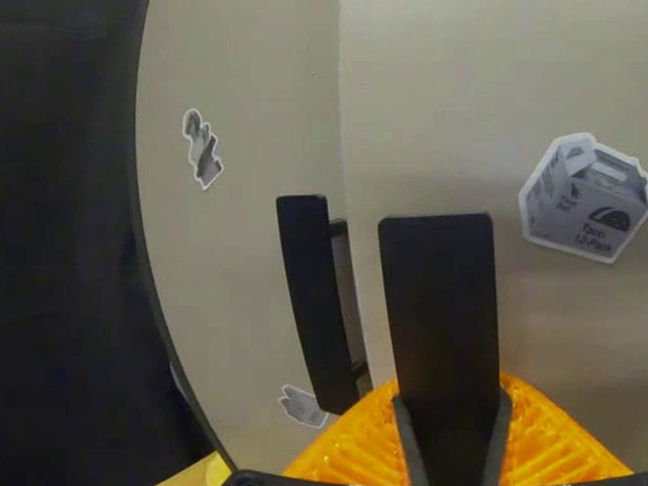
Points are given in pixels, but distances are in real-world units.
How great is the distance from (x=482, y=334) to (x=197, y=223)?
0.226 m

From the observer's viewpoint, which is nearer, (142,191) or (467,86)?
(467,86)

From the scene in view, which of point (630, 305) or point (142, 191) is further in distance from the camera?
point (142, 191)

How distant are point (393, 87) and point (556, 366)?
0.440ft

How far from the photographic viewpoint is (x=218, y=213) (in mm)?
270

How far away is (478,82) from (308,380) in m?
0.229

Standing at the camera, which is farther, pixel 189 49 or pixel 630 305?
pixel 189 49

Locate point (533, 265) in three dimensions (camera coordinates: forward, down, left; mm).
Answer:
(129, 10, -72)

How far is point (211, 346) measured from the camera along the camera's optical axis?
0.320 m

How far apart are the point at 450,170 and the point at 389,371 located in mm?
92

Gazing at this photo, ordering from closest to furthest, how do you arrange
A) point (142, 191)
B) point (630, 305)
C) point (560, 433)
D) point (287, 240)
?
point (560, 433)
point (630, 305)
point (287, 240)
point (142, 191)

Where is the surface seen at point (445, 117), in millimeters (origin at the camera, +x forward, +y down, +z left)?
(130, -49, -40)

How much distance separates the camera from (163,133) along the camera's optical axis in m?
0.293

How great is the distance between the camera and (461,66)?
0.405ft

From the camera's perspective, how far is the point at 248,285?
270 mm

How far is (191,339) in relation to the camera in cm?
33.4

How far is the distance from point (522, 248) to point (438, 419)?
0.238ft

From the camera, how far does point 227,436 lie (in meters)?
0.367

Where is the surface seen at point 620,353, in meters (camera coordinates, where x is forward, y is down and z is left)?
(0.120, 0.052, -0.106)

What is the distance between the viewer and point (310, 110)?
211mm

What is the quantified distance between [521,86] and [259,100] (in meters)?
0.160

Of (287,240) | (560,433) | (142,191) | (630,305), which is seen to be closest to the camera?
(560,433)

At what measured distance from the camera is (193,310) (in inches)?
12.55
